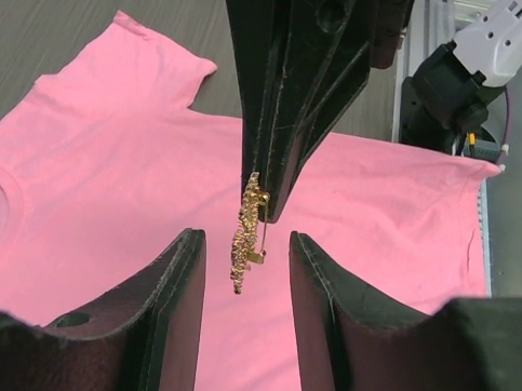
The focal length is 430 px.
[INFO] jaw tips to the cloth at column 102, row 165 forward along the approach axis (cm): 27
[INFO] the gold brooch at column 244, row 254 depth (cm): 15
